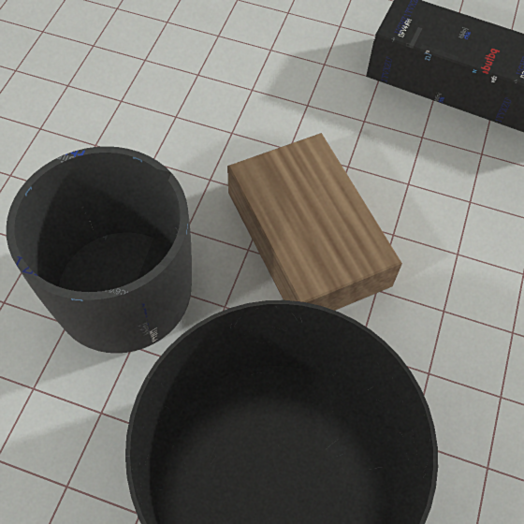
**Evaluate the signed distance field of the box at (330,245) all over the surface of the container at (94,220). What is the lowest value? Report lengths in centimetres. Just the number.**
3.2

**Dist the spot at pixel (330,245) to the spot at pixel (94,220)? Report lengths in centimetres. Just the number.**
10.9

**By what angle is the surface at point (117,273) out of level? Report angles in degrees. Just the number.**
0

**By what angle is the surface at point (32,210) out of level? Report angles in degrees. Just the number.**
89

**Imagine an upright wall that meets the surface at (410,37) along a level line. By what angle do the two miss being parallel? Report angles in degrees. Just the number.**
90

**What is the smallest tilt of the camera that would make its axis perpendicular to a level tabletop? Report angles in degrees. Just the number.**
28

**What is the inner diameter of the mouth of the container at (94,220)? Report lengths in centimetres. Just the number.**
6.3

